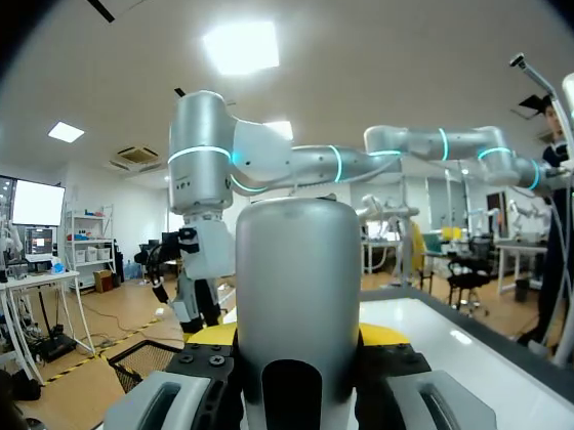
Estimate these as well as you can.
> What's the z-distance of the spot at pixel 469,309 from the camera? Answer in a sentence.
It's 5.4 feet away.
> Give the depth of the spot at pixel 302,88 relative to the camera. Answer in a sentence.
I'd estimate 7.3 feet.
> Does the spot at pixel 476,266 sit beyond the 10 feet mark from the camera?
No.
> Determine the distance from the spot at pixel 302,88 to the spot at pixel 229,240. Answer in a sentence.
It's about 8.2 feet.
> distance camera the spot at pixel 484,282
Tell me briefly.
About 5.1 feet from the camera.
